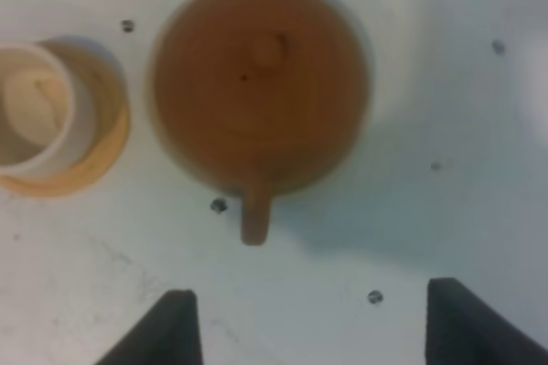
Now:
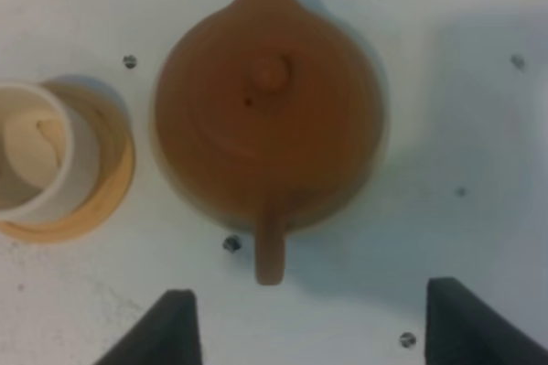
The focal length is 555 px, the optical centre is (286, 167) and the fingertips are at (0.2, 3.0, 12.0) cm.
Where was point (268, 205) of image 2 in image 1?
[259, 174]
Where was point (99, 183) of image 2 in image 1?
[95, 143]
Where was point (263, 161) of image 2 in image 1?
[256, 134]
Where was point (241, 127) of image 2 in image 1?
[238, 102]
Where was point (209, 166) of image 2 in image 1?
[205, 135]
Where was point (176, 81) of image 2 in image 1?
[177, 53]
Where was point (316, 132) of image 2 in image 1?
[308, 108]
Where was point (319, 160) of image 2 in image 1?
[310, 134]
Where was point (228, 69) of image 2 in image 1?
[228, 46]
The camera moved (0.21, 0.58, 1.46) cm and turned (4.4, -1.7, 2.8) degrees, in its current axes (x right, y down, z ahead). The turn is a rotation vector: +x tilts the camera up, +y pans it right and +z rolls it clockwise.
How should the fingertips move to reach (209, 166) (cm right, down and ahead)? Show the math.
In image 1: (205, 135)
Lens distortion: small
Without the rotation = (205, 135) rotated by (-4.4, 1.7, -2.8) degrees = (221, 181)
Disparity in y = 181 - 166 = 15 px
Pixels from centre = 181 - 167 = 14 px
Depth = (focal length * move down - pixels from centre * move ahead) / disparity = (555 * 0.58 - 14 * 1.46) / 15 = (321.9 - 20.44) / 15 = 301.46 / 15 = 20.1 cm
Right of the camera = (x - centre x) * depth / focal length = (209 - 286) * 20.1 / 555 = -2.8 cm
Down from the camera = (y - centre y) * depth / focal length = (166 - 167) * 20.1 / 555 = 0.0 cm
Offset = (right, down, depth) - fingertips = (-2.8, 0.0, 20.1) - (0.2, 3.0, 12.0) = (-3.0, -3.0, 8.1) cm
Is that point where the fingertips would close? no
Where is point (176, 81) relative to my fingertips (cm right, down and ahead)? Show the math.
In image 1: (177, 53)
Lens distortion: small
Without the rotation = (177, 53) rotated by (-4.4, 1.7, -2.8) degrees = (191, 102)
Disparity in y = 102 - 81 = 21 px
Pixels from centre = 102 - 167 = -65 px
Depth = (focal length * move down - pixels from centre * move ahead) / disparity = (555 * 0.58 - (-65) * 1.46) / 21 = (321.9 - (-94.9)) / 21 = 416.8 / 21 = 19.8 cm
Right of the camera = (x - centre x) * depth / focal length = (176 - 286) * 19.8 / 555 = -3.9 cm
Down from the camera = (y - centre y) * depth / focal length = (81 - 167) * 19.8 / 555 = -3.1 cm
Offset = (right, down, depth) - fingertips = (-3.9, -3.1, 19.8) - (0.2, 3.0, 12.0) = (-4.1, -6.1, 7.8) cm
Is that point where the fingertips would close? no
